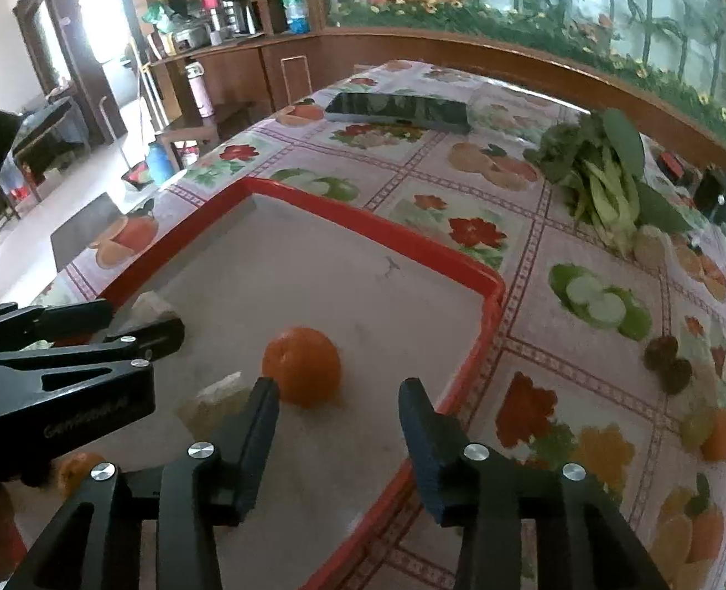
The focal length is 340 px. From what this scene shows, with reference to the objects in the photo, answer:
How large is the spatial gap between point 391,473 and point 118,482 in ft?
0.365

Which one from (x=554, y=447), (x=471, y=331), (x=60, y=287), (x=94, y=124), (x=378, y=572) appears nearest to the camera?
(x=378, y=572)

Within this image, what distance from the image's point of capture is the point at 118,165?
2.076m

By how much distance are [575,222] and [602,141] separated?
0.353ft

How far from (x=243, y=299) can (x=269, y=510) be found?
0.403 feet

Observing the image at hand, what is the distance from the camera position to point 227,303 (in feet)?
0.648

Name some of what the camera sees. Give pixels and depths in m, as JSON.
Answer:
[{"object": "round orange tangerine", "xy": [301, 366], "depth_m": 0.140}]

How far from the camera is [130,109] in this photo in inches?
111.09

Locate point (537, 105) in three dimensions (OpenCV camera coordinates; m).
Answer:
(0.250, -0.264, 0.380)

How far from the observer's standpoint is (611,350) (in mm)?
164

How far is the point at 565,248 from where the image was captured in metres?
0.216

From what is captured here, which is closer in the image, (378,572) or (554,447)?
(378,572)

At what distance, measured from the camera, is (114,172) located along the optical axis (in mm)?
1996

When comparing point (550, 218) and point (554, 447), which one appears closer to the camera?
point (554, 447)

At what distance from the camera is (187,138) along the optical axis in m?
1.177

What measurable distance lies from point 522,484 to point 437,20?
128.3 centimetres

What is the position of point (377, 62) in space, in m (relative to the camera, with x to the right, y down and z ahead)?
(0.072, -0.855, 1.043)

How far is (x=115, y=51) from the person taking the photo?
240.1 cm
